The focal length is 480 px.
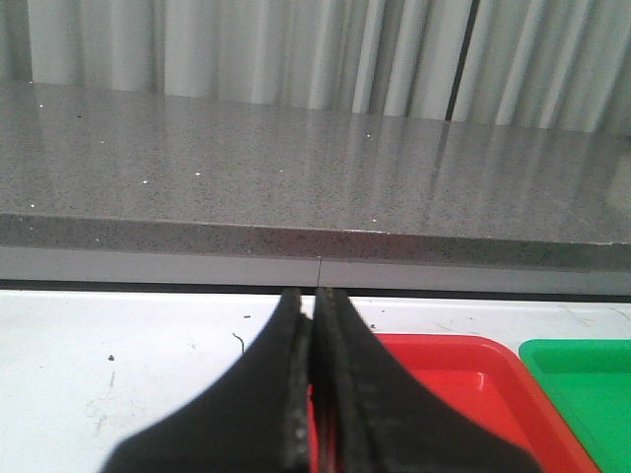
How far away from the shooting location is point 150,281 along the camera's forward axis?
0.587 meters

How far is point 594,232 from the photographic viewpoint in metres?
0.653

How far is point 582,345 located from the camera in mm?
523

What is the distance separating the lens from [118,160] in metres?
0.702

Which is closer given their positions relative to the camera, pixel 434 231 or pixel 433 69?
pixel 434 231

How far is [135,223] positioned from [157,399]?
0.199 metres

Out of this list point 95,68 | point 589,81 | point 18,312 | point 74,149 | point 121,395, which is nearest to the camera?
point 121,395

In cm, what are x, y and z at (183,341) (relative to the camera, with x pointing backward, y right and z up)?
(-51.2, -14.0, -13.4)

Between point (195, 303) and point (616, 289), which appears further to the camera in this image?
point (616, 289)

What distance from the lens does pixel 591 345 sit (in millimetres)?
524

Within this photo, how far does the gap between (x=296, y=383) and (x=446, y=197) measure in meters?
0.663

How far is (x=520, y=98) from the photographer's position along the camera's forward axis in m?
1.173

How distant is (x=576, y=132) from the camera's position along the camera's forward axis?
3.955 feet

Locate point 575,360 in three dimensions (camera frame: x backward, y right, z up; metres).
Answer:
(-0.519, 0.276, -0.155)

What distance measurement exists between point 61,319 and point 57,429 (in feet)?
0.493

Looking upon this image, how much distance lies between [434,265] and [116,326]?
0.379 m

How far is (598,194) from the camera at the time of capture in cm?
79.8

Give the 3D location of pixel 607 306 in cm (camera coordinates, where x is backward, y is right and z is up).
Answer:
(-66.4, 39.7, -12.6)

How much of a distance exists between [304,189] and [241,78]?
1.671ft

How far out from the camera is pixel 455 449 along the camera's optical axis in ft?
0.198

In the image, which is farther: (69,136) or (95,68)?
(95,68)

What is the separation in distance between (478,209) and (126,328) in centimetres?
47.9

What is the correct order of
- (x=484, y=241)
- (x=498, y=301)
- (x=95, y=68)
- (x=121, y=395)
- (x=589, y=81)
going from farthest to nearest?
(x=589, y=81) → (x=95, y=68) → (x=498, y=301) → (x=484, y=241) → (x=121, y=395)
